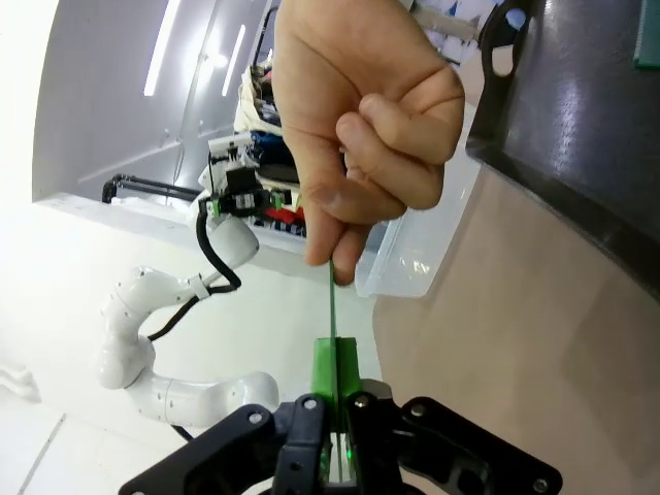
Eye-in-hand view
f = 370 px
From the camera's viewpoint, the closer of the point at (127, 446) and the point at (220, 160) is the point at (220, 160).
The estimated depth of the point at (392, 358) from the camera is 0.630 m.
The distance between the camera and the point at (495, 336) comes out to 0.353 m.
Out of the point at (483, 294) and the point at (458, 31), closest to the camera is the point at (483, 294).
From where the picture was taken, the point at (90, 87) is about 1.836 m away.
The segment joining the point at (220, 160) and the point at (90, 87) has a length of 1.993 m.
A string stretched from the point at (495, 336) to the point at (483, 294) would measure 0.061 m.
